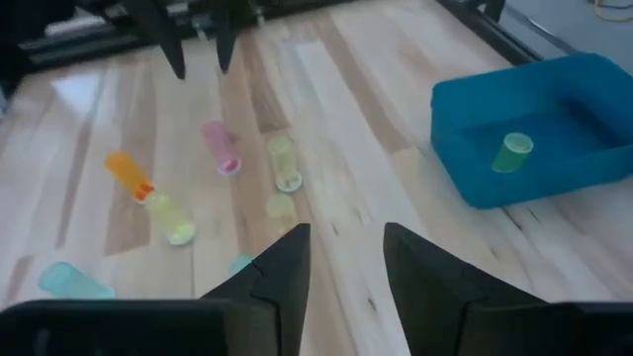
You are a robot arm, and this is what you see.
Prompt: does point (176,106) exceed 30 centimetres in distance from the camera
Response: Yes.

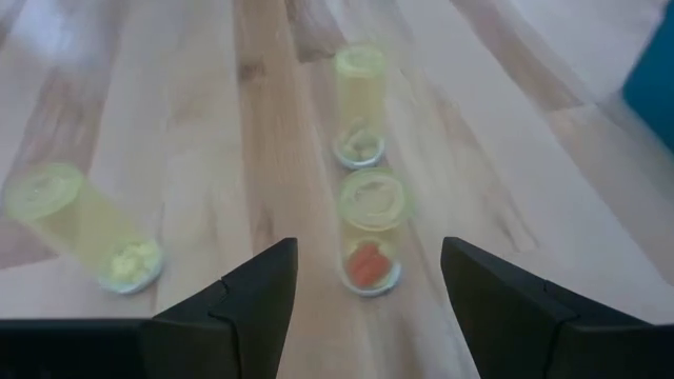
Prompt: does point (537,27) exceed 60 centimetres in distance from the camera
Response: No.

